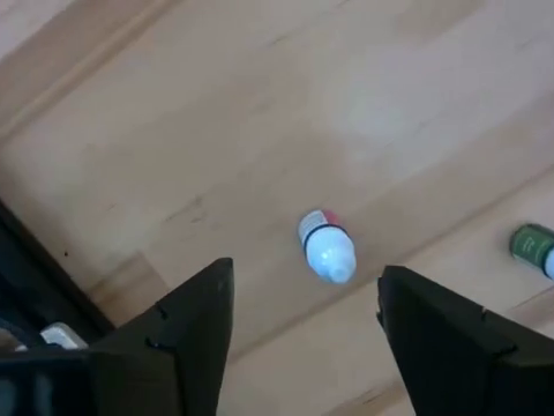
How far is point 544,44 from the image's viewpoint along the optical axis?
15.4cm

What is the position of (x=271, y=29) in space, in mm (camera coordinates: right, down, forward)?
(-2, -70, 147)

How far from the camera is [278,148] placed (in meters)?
0.158

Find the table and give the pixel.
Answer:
(135, 138)

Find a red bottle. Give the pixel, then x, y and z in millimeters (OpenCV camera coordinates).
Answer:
(324,244), at (17, 13, 134)

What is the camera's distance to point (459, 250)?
17.4cm

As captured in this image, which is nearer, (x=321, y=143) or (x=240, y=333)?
(x=321, y=143)

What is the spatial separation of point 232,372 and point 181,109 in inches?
5.00

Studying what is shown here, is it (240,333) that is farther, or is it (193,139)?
(240,333)

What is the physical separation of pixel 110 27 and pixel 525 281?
216mm

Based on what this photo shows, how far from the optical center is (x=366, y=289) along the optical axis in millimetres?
176

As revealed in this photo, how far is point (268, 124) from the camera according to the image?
0.510 feet

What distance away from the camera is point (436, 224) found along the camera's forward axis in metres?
0.170

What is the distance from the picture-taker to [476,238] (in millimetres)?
173

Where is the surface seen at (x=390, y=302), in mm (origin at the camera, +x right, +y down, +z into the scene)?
(29, 24, 97)

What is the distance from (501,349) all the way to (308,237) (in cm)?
8.8

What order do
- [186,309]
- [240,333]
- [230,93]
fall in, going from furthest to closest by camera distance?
[240,333] → [230,93] → [186,309]

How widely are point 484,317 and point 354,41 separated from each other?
4.62 inches

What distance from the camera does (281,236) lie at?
168mm
